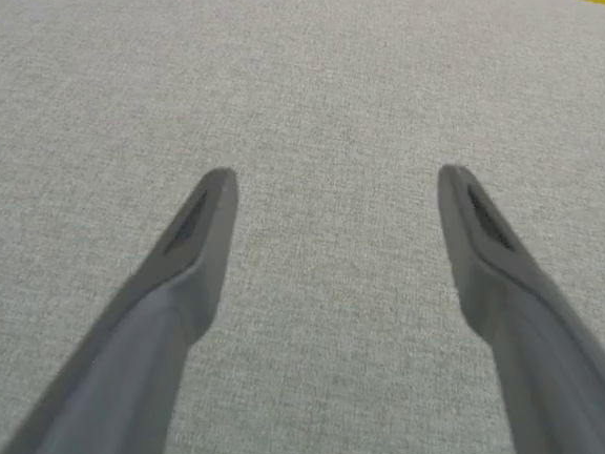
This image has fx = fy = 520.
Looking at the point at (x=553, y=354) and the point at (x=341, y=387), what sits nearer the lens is the point at (x=553, y=354).
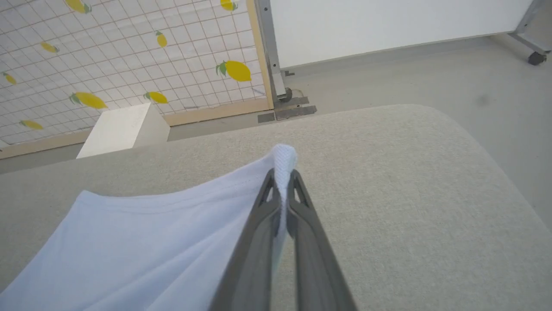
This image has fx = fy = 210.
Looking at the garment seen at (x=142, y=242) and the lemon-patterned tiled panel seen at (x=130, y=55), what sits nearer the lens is the garment.
